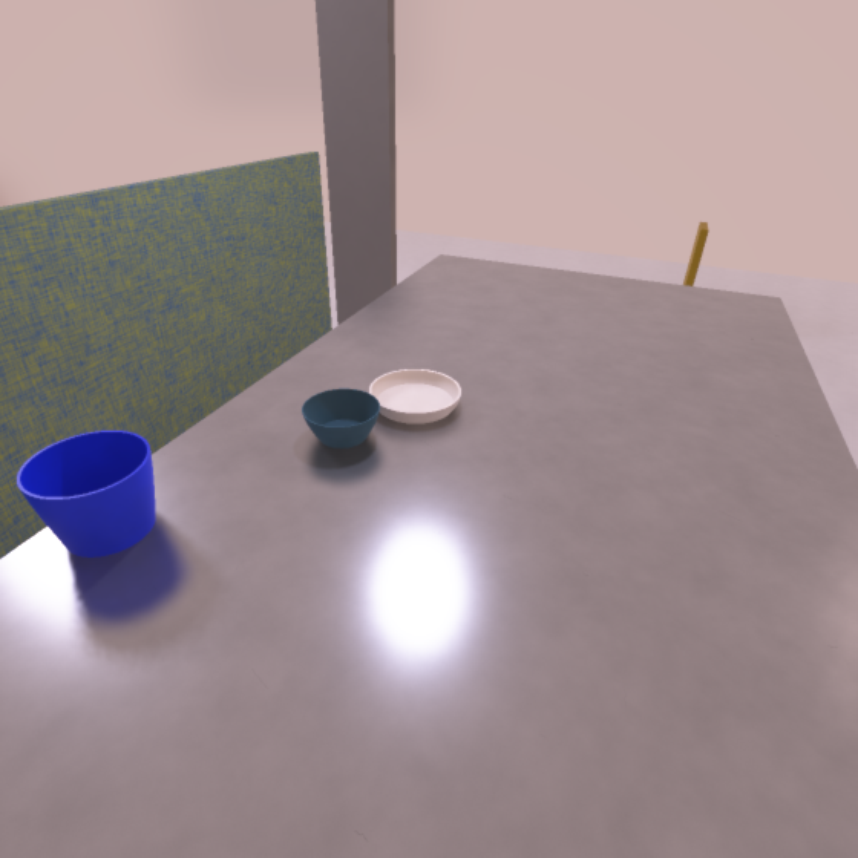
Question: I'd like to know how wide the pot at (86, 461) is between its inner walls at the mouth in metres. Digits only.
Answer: 0.10

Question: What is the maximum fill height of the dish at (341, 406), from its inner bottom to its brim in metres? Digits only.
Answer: 0.04

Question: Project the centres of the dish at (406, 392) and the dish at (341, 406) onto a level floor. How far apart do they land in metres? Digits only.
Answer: 0.12

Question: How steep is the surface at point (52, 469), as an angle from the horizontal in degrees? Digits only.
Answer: 82

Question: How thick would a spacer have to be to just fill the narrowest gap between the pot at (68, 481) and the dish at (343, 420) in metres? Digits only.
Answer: 0.17

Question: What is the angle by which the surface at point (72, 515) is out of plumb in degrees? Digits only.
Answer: 8

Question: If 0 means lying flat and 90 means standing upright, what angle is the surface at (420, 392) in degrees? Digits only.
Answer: 0

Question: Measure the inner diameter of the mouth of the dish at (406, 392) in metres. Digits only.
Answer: 0.12

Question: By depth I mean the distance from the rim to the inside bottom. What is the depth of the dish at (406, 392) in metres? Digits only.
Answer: 0.02

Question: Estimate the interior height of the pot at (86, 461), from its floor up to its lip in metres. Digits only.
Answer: 0.07

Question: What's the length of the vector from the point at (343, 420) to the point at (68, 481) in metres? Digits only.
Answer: 0.29

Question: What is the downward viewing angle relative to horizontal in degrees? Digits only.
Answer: 32

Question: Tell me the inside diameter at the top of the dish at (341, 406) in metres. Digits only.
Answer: 0.09

